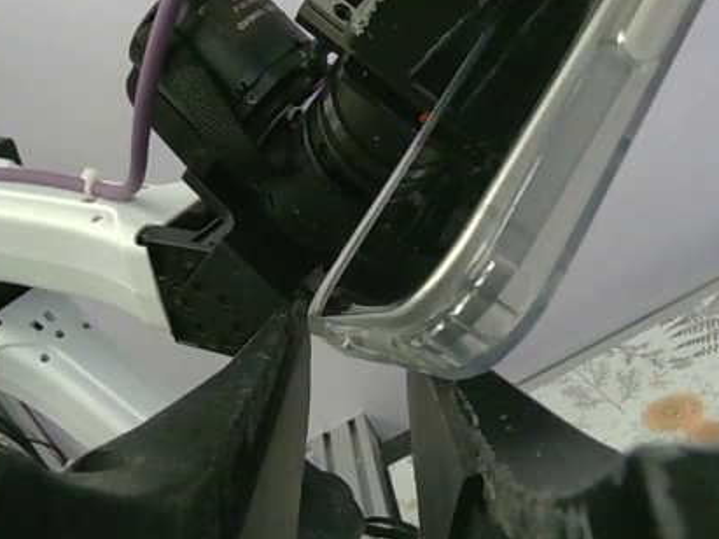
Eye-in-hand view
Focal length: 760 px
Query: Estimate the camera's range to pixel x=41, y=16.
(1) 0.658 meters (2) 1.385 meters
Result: (1) 0.658 meters
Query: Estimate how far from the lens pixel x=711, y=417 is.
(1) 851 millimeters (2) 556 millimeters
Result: (2) 556 millimeters
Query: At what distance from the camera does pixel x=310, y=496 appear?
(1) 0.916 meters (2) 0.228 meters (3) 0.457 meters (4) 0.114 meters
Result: (3) 0.457 meters
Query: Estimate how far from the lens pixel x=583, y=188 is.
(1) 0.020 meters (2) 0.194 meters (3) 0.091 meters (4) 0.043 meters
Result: (3) 0.091 meters
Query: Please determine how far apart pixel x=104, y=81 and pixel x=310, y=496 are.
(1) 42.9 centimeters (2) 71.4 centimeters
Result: (1) 42.9 centimeters
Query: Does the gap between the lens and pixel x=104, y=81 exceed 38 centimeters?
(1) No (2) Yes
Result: (2) Yes
